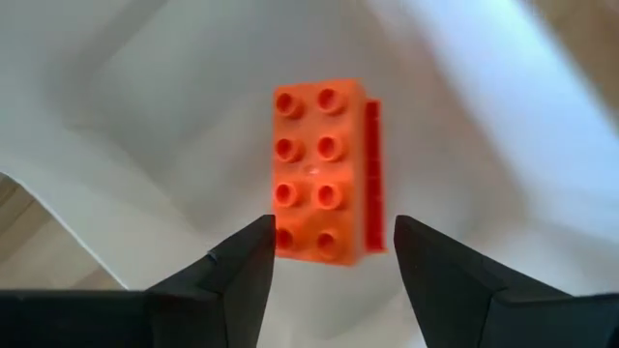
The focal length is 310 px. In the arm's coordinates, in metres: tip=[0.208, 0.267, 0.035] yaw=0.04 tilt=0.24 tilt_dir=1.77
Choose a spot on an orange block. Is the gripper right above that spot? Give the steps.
Orange block: at (327, 174)
Spot straight below the gripper: (340, 231)
Offset right in the picture ~ -0.005 m
Offset up in the picture ~ 0.019 m
Picture right, in the arm's axes = (cos(yaw), sin(yaw)) = (cos(0.04), sin(0.04)) = (0.999, 0.040)
Picture up, in the arm's axes = (-sin(yaw), cos(yaw)) = (-0.040, 0.999)
Move = offset right * picture right + offset up * picture up = -0.005 * (0.999, 0.040) + 0.019 * (-0.040, 0.999) = (-0.006, 0.019) m
New position = tip + move = (0.208, 0.267) + (-0.006, 0.019) = (0.202, 0.286) m
Length of the move = sqrt((-0.006)**2 + 0.019**2) = 0.01992 m
Lined up (within 0.02 m)? 0.01992 < 0.02, so yes
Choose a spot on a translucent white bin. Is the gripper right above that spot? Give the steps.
Translucent white bin: at (140, 78)
Spot straight below the gripper: (340, 231)
Offset right in the picture ~ -0.093 m
Offset up in the picture ~ 0.061 m
Picture right, in the arm's axes = (cos(yaw), sin(yaw)) = (cos(0.04), sin(0.04)) = (0.999, 0.040)
Picture up, in the arm's axes = (-sin(yaw), cos(yaw)) = (-0.040, 0.999)
Move = offset right * picture right + offset up * picture up = -0.093 * (0.999, 0.040) + 0.061 * (-0.040, 0.999) = (-0.095, 0.057) m
New position = tip + move = (0.208, 0.267) + (-0.095, 0.057) = (0.113, 0.324) m
Length of the move = sqrt((-0.095)**2 + 0.057**2) = 0.111 m
Lined up (within 0.02 m)? 0.111 >= 0.02, so no
